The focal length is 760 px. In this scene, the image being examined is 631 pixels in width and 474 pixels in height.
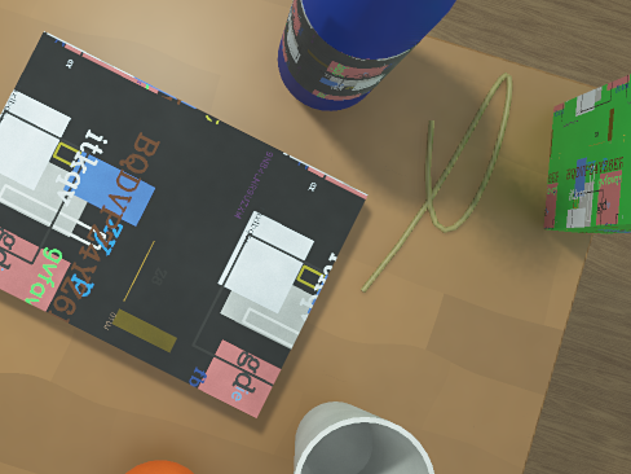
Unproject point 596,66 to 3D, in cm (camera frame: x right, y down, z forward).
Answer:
(45.9, -28.0, 131.8)

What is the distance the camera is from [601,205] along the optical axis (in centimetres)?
49.7

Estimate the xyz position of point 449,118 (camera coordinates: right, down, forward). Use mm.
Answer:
(96, -86, 570)

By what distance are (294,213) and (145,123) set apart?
119 millimetres

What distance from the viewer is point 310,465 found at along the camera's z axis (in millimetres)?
548

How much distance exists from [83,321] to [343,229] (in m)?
0.189

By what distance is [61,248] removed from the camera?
1.653 feet

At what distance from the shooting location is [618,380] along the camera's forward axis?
1313 millimetres

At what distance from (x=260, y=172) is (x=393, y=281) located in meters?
0.127

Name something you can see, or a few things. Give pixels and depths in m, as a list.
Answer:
- book [149,224]: 0.512 m

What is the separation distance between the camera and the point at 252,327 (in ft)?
1.706

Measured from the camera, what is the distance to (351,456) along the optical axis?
21.74 inches

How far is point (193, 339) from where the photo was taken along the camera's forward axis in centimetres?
51.5

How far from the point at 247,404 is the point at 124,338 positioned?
95mm

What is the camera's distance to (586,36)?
1.316 m
